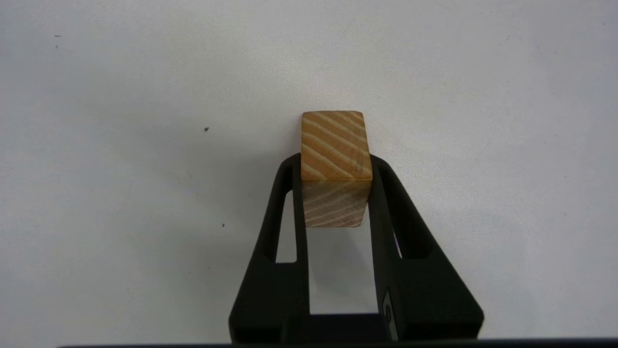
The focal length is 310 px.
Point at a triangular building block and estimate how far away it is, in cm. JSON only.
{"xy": [336, 160], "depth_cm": 11.0}
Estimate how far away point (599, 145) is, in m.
0.145
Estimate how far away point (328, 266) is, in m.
0.141
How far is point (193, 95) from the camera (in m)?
0.125
